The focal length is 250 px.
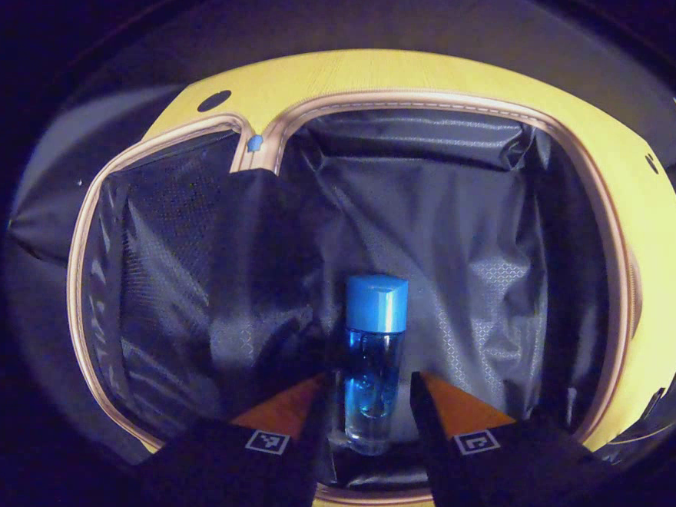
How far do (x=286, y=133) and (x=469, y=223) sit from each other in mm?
151

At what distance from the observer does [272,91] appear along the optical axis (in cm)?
25.6

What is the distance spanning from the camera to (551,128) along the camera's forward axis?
111 mm

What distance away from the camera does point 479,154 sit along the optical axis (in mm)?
152

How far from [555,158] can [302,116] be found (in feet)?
0.646

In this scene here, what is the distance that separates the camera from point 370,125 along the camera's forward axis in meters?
0.148

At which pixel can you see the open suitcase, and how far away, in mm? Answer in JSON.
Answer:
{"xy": [420, 101], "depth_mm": 128}

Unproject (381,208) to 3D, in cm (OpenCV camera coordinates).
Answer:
(3.1, -3.7, 17.3)

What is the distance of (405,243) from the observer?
16.6 centimetres

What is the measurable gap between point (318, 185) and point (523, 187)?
0.172m

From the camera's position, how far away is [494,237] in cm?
15.6

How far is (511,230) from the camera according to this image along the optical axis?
0.511 ft

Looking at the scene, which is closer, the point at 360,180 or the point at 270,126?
the point at 270,126

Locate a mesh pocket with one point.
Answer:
(144, 248)

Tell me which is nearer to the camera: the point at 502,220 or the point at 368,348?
the point at 368,348

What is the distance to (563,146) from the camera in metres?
0.111

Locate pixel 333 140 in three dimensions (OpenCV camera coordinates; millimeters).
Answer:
(-6, -94, 163)

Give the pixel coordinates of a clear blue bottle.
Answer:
(372, 356)

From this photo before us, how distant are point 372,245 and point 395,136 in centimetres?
9.1
